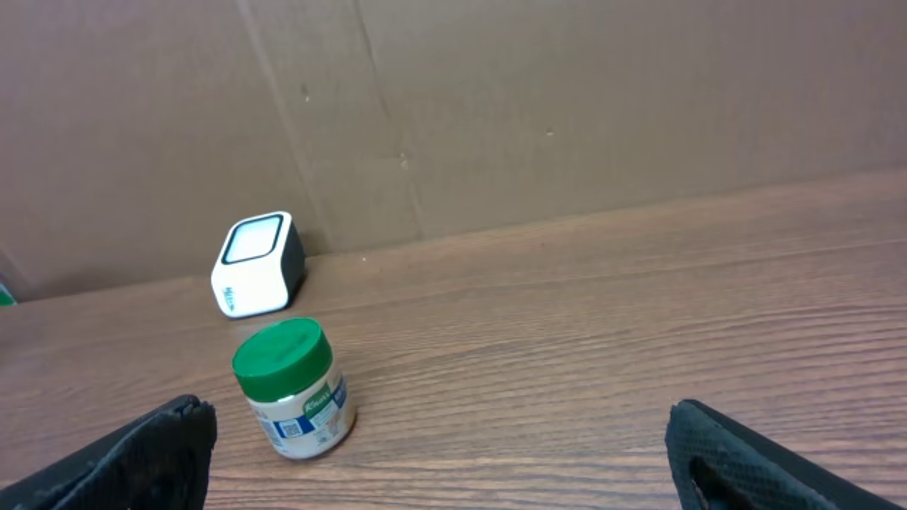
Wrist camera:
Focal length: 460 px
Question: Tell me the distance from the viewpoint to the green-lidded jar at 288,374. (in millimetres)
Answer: 303 millimetres

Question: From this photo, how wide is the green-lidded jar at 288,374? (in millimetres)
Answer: 62 millimetres

